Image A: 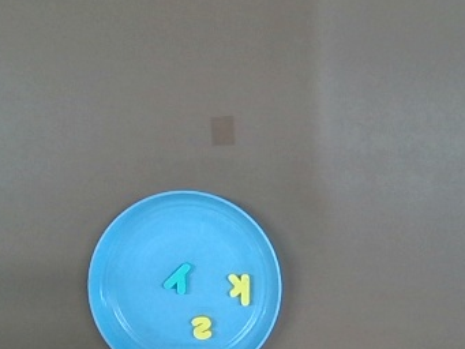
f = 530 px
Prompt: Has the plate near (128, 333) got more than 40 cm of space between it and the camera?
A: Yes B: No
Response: A

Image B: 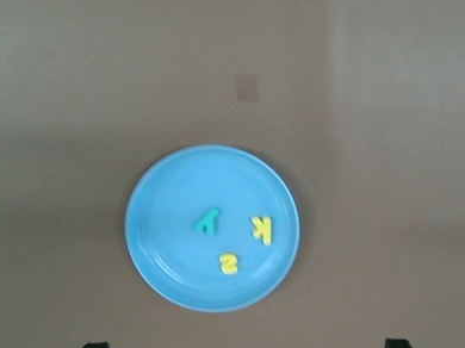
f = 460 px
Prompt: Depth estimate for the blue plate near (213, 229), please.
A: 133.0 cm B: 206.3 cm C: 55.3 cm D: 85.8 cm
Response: C

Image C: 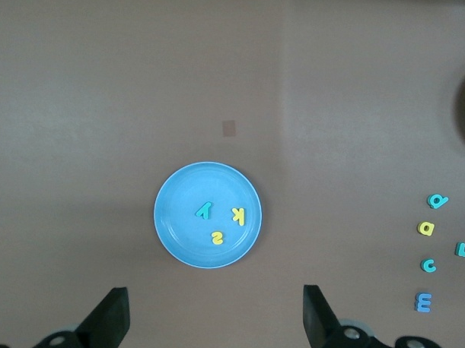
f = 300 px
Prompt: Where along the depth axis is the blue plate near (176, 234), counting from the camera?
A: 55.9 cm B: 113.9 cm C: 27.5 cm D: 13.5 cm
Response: A

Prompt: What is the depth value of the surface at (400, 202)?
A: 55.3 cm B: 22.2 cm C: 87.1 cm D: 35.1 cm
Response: A

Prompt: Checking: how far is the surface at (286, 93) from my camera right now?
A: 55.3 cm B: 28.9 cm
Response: A

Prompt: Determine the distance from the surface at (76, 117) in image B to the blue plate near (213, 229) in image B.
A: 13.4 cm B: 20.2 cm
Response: B

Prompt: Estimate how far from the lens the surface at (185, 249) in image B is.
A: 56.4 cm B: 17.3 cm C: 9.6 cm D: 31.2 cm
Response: A

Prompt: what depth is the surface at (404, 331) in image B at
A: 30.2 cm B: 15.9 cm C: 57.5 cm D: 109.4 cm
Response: C

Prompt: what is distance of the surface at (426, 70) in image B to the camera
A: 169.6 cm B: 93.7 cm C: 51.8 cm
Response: C

